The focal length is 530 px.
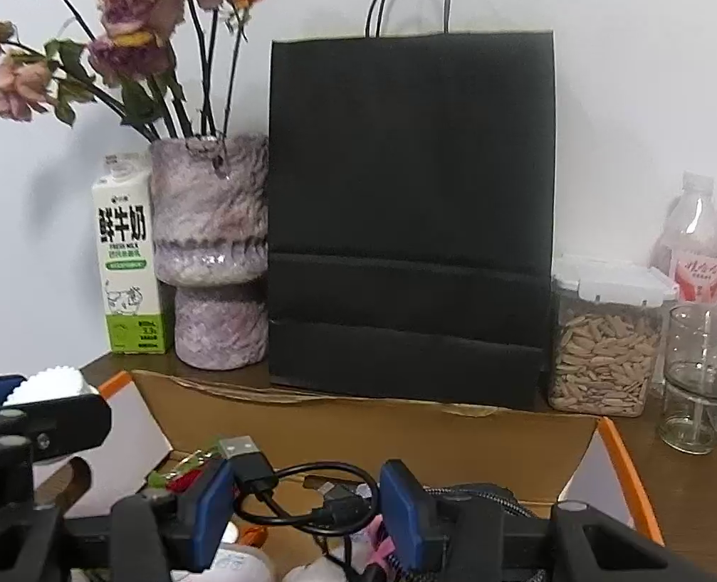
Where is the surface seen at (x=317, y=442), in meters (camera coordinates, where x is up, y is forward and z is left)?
(-0.101, 0.341, 0.026)

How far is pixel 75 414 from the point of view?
15.4 centimetres

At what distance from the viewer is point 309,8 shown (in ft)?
1.722

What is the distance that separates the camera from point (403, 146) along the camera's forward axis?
437 millimetres

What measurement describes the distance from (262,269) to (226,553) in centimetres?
33.6

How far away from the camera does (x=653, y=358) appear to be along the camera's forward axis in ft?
1.378

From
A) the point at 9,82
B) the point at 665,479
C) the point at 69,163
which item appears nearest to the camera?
the point at 665,479

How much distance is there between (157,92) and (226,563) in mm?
413

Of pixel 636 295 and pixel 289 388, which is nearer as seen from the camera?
pixel 636 295

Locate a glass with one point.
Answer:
(700, 376)

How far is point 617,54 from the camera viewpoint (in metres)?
0.456

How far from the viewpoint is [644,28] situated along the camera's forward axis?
0.438 metres

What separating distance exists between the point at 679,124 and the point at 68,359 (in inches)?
35.50

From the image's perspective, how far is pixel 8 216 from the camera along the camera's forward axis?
28.60 inches

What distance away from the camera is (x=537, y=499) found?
31.8cm

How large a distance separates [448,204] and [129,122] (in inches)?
12.64

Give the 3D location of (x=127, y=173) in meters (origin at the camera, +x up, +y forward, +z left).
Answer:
(0.136, 0.543, 0.254)

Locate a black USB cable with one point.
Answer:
(299, 489)
